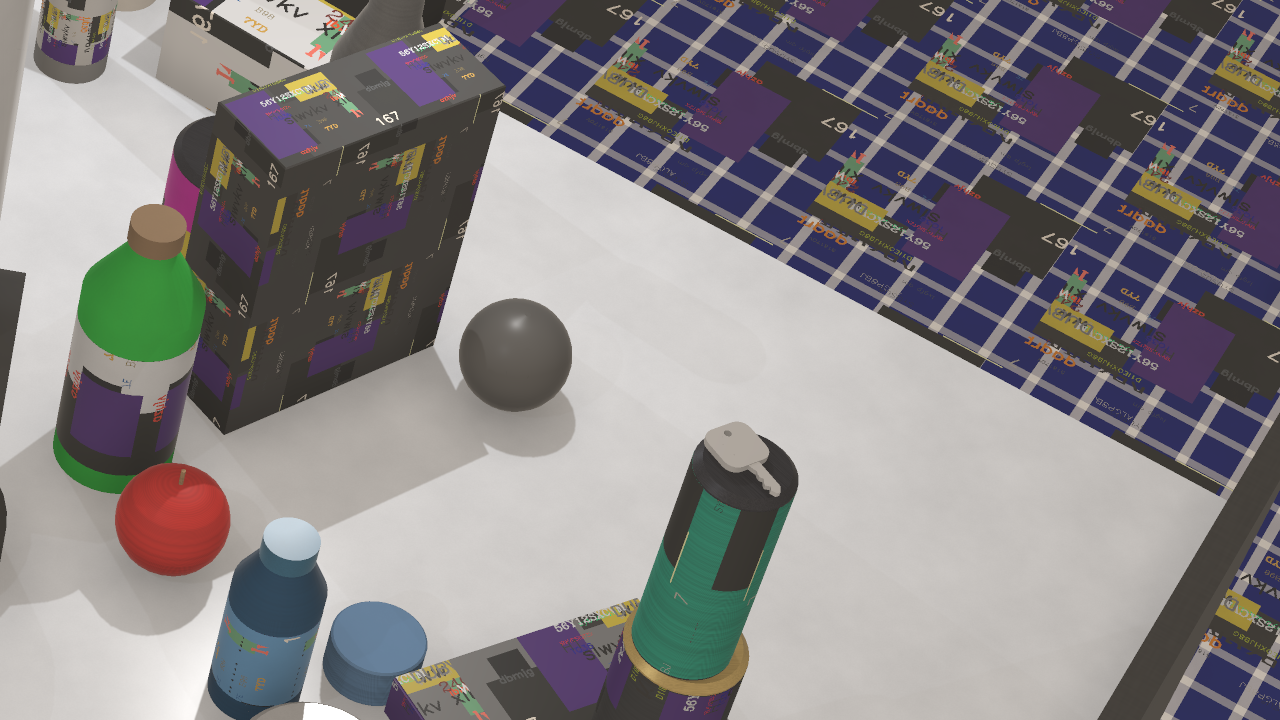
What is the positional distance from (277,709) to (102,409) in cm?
20.6

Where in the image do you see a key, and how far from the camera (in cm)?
(741, 452), 175.4 cm

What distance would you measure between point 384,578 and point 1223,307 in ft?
5.92

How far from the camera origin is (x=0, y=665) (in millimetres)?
1925

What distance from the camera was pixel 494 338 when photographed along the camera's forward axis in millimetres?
2110

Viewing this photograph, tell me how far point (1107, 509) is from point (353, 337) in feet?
1.56

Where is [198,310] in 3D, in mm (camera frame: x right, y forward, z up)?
(-239, 1969, 27)

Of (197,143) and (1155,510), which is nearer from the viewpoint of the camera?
(197,143)

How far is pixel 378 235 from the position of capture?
2.05 metres

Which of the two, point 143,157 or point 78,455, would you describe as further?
point 143,157

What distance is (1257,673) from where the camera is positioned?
10.865 ft

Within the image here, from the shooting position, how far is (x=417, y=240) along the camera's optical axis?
82.09 inches

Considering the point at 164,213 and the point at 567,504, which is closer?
the point at 164,213

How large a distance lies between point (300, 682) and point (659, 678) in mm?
217

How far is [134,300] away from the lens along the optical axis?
1.94 meters

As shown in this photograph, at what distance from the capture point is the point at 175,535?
1.96 metres

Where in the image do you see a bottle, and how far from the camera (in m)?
(269,622), 1.883 m

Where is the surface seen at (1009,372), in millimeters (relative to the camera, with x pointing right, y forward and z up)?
(358, 3526, -12)

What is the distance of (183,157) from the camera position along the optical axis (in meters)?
2.08
